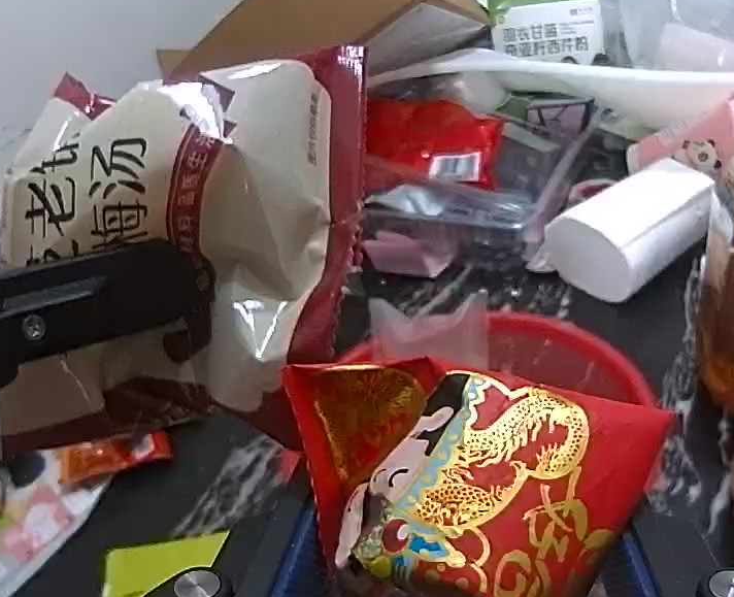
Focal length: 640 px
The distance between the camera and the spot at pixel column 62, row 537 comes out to 343mm.
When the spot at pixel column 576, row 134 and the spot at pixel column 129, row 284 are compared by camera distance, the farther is the spot at pixel column 576, row 134.
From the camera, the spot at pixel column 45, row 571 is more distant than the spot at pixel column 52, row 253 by 202mm.
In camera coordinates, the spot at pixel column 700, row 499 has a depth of 286mm.
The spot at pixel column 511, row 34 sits 646mm from the camera.
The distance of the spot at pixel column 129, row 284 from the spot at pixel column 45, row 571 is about 302mm.
